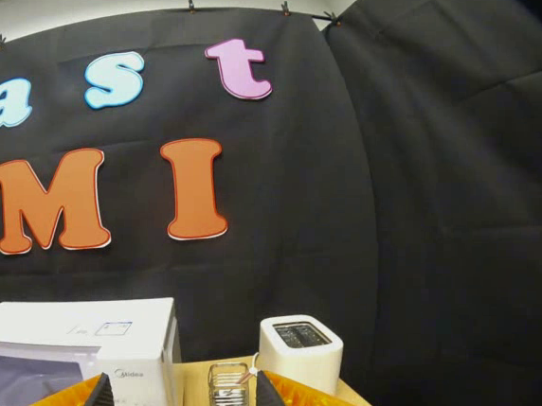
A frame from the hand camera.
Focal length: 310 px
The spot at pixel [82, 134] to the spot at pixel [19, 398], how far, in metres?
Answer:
Approx. 0.762 m.
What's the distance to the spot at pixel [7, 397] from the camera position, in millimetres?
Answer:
Approx. 275 mm.
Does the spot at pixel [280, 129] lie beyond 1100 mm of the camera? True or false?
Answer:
False.
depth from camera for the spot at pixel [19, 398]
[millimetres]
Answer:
Approx. 284 mm.
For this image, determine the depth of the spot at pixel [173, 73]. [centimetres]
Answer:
Approx. 80.8 cm.
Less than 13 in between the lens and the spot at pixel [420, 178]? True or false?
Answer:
False.
